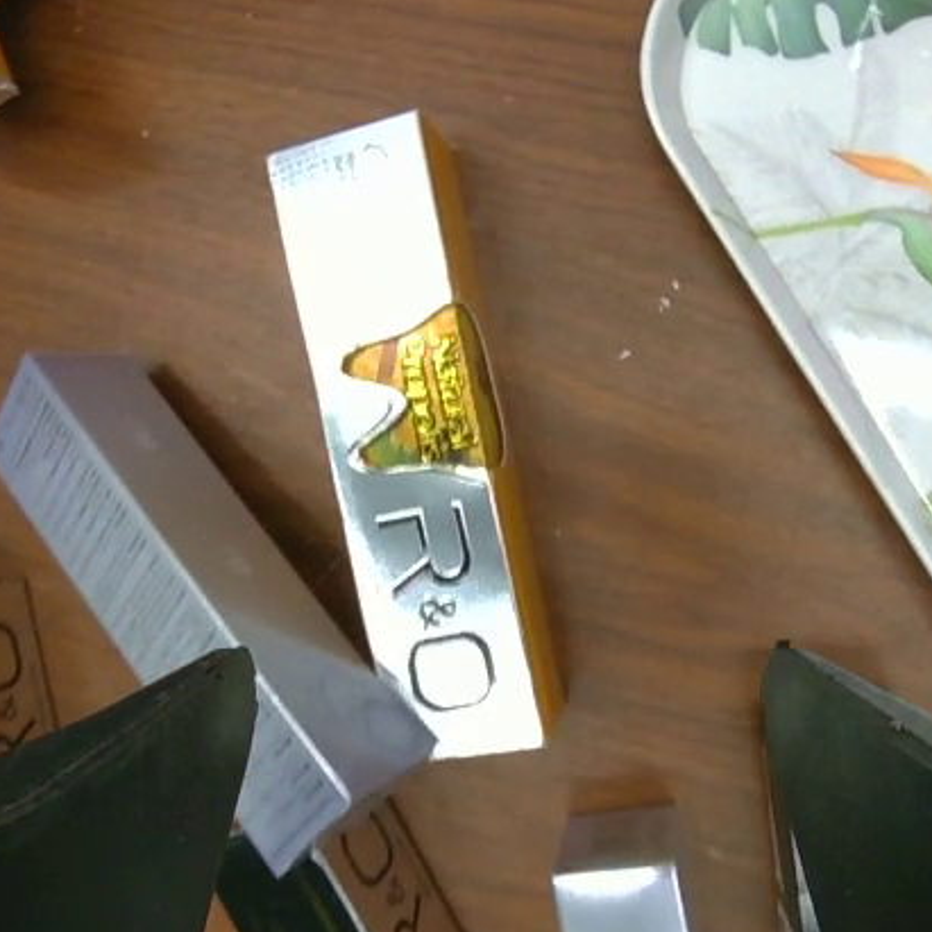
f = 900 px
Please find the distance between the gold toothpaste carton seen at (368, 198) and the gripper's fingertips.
It measures 0.162 metres.

